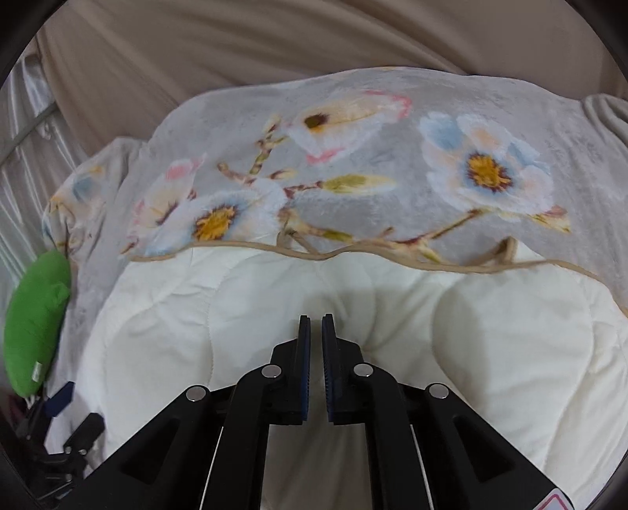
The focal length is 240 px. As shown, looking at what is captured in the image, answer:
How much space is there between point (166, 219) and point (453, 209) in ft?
1.250

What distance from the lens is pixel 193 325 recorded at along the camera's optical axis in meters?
0.186

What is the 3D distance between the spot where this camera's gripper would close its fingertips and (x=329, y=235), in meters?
0.106

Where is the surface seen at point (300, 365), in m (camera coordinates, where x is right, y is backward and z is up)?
(-0.006, -0.084, -0.038)

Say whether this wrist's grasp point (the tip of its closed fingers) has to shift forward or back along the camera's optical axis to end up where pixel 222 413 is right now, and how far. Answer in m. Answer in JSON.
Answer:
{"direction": "back", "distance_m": 0.067}

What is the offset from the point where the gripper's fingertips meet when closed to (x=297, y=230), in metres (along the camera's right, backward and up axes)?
(-0.019, -0.101, 0.068)

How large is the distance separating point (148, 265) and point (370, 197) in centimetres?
26.6

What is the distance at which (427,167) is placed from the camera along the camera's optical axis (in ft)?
0.714

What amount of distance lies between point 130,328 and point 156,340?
4.5 centimetres

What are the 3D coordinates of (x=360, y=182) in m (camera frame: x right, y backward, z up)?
(0.045, -0.240, 0.084)

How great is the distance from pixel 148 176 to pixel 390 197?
1.576ft

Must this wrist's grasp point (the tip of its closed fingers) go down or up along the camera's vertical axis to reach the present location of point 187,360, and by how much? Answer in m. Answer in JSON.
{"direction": "down", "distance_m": 0.043}

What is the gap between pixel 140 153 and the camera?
443 mm

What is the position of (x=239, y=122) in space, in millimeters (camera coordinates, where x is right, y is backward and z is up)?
(-144, -382, 261)

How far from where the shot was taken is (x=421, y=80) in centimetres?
27.4

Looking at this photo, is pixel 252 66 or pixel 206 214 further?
pixel 252 66

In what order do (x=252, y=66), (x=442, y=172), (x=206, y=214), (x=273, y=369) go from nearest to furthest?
1. (x=273, y=369)
2. (x=442, y=172)
3. (x=206, y=214)
4. (x=252, y=66)

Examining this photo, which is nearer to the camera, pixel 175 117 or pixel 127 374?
pixel 127 374

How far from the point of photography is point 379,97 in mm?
268

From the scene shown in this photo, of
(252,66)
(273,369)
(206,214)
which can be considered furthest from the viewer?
(252,66)

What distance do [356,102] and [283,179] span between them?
153 millimetres

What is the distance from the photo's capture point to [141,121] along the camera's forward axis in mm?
465

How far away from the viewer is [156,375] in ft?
0.515

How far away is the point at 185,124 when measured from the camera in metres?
0.395

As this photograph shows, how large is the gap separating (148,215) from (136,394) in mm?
311

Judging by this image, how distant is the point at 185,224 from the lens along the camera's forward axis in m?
0.295

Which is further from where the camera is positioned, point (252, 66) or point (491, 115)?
point (252, 66)
